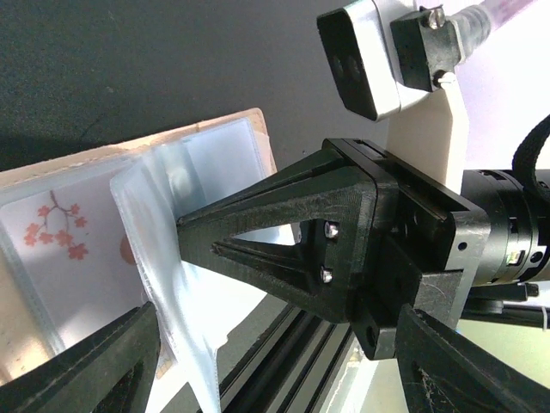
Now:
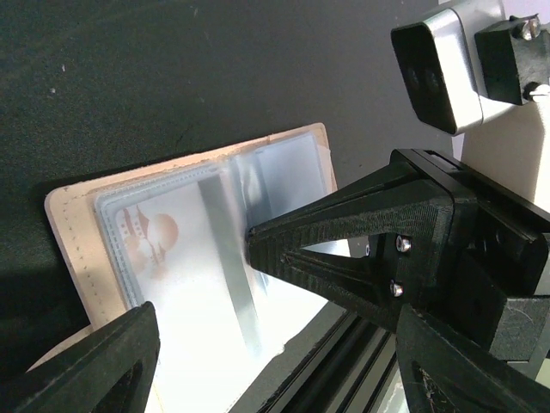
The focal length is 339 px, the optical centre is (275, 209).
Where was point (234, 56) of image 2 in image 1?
[149, 39]
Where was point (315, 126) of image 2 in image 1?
[251, 112]
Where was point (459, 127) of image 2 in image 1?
[379, 114]
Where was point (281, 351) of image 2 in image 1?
[219, 348]
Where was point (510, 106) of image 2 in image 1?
[424, 93]
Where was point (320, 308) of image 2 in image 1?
[264, 299]
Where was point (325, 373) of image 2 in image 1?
[273, 363]
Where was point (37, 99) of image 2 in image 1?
out of view
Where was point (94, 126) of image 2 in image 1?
out of view
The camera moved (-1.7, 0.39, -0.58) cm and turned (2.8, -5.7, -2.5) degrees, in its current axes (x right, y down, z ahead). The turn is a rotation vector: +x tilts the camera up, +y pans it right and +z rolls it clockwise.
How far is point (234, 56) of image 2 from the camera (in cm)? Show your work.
In image 1: (149, 39)
Lens distortion: small
Corrected for the turn = (149, 39) rotated by (-2.8, 5.7, 2.5) degrees = (195, 60)
Parallax in x = 195 - 234 = -39 px
Pixels from centre = 195 - 275 = -80 px
Depth = (focal length * move right - pixels from centre * move ahead) / parallax = (339 * (-1.7) - (-80) * (-0.58)) / (-39) = (-576.3 - 46.4) / (-39) = -622.7 / (-39) = 16.0 cm
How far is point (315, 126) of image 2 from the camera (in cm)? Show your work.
In image 1: (251, 112)
Lens distortion: small
Corrected for the turn = (251, 112) rotated by (-2.8, 5.7, 2.5) degrees = (289, 130)
Parallax in x = 289 - 315 = -26 px
Pixels from centre = 289 - 275 = 14 px
Depth = (focal length * move right - pixels from centre * move ahead) / parallax = (339 * (-1.7) - 14 * (-0.58)) / (-26) = (-576.3 - (-8.12)) / (-26) = -568.18 / (-26) = 21.9 cm
